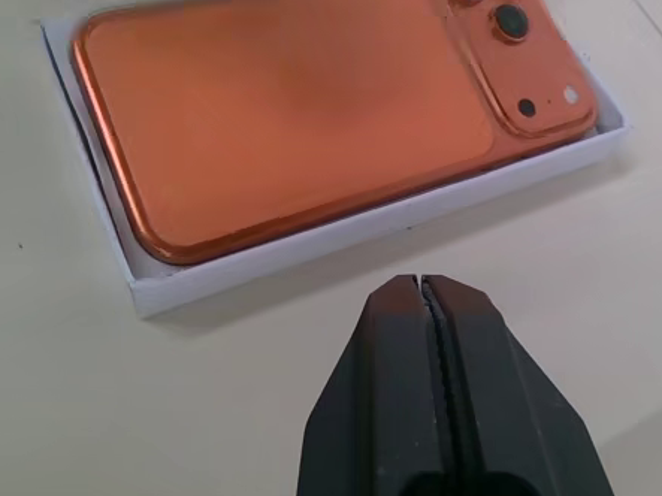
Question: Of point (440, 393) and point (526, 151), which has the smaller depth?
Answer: Point (440, 393).

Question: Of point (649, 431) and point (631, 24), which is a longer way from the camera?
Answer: Point (631, 24).

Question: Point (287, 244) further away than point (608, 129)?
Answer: No.

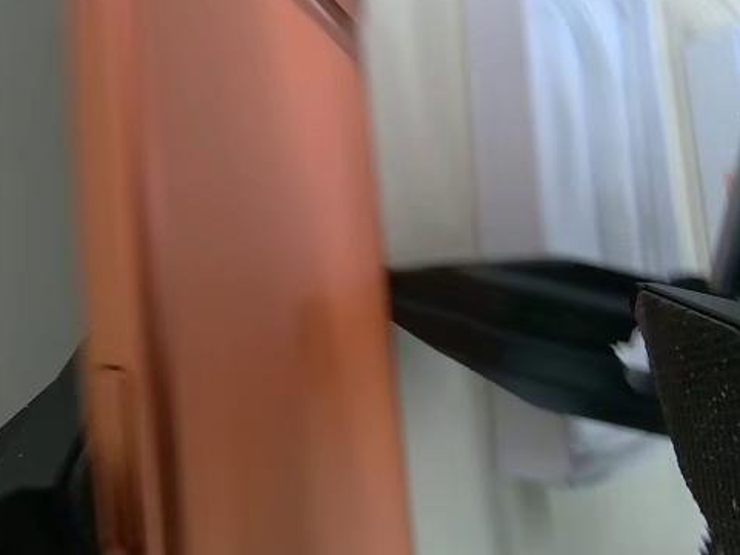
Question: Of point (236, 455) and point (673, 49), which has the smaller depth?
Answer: Point (236, 455).

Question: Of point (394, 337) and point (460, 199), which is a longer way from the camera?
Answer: Point (460, 199).

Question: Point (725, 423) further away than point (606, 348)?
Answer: No.

